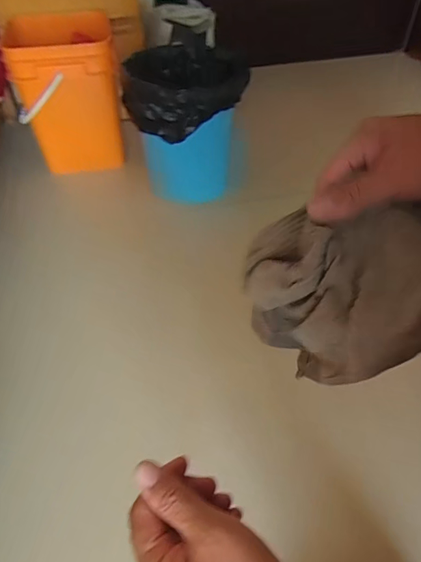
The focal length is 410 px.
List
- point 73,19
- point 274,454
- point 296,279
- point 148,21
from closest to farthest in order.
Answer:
point 296,279 → point 274,454 → point 73,19 → point 148,21

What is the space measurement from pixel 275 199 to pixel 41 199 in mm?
571

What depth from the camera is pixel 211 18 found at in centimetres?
123.2

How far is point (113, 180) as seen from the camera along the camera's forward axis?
107.3 centimetres

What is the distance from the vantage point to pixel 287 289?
0.344 metres

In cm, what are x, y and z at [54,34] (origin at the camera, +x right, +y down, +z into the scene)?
(-37.2, -58.8, 99.3)

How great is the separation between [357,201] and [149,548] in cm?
29.7

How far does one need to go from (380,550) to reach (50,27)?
127.4 cm

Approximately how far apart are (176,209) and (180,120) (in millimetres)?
256

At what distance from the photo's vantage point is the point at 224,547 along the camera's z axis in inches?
10.30

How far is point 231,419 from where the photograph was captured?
838mm

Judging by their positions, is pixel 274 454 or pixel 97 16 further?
pixel 97 16

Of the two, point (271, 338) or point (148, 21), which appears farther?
point (148, 21)

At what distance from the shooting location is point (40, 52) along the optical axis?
0.871 metres

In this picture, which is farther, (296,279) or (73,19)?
(73,19)

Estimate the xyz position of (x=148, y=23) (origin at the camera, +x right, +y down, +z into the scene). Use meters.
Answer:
(-0.171, -0.702, 1.135)

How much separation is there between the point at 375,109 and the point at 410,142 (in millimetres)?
1461

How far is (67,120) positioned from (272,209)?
0.527m

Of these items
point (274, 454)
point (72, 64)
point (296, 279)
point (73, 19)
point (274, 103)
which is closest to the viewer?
point (296, 279)

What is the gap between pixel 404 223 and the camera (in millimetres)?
327

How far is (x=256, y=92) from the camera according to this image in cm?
155.2

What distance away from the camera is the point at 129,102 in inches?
32.24

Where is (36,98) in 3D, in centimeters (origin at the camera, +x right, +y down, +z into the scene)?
(-38.6, -40.2, 91.6)
